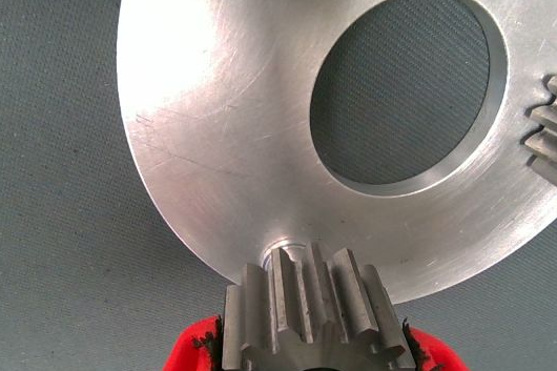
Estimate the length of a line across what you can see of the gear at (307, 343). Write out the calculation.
Actual size ≈ 3.6 cm
Edges: (223, 353), (401, 332)
Apparent size = √((401 − 223)² + (353 − 332)²) = 179 px
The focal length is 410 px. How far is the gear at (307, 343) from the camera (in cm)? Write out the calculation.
Depth = focal length × actual size / apparent size = 410 × 3.6 / 179 = 8.2 cm
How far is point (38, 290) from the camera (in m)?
0.13
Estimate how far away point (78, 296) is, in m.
0.13
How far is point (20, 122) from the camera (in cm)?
9.7
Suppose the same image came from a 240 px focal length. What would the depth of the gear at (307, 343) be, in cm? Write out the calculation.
Depth = focal length × actual size / apparent size = 240 × 3.6 / 179 = 4.8 cm
